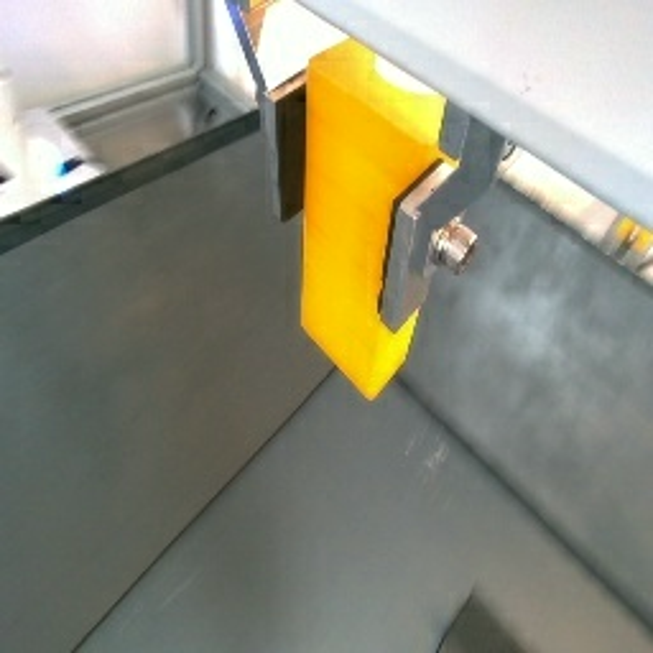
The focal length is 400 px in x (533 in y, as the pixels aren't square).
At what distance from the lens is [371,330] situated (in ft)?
0.54

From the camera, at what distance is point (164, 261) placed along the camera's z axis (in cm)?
33.0

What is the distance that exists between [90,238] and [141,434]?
0.393ft

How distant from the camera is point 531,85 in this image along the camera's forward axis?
6.8 centimetres

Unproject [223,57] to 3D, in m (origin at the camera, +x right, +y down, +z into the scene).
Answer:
(-0.190, -0.404, 0.785)

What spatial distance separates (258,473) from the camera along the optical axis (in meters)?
0.39

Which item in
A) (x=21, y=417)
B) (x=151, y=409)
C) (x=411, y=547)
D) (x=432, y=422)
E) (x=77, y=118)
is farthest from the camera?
(x=77, y=118)

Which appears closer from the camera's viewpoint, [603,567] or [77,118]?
[603,567]

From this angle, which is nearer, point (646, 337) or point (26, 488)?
point (26, 488)

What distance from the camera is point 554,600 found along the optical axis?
0.37 meters

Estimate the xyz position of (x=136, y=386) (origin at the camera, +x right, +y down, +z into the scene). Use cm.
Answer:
(-14.5, 3.4, 31.5)

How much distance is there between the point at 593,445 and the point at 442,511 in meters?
0.16

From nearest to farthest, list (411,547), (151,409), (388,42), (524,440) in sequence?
(388,42) < (151,409) < (411,547) < (524,440)

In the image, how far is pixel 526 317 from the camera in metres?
0.43

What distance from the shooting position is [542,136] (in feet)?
0.23

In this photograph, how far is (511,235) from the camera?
0.44 m

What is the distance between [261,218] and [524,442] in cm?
32.1

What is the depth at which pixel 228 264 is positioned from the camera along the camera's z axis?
1.209 ft

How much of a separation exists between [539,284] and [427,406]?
15.6 centimetres

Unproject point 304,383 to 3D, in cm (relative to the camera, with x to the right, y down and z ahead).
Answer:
(-1.5, 4.4, 42.9)

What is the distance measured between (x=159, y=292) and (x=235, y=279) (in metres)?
0.07

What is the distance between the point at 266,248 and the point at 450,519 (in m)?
0.27

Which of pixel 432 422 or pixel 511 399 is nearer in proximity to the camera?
pixel 511 399
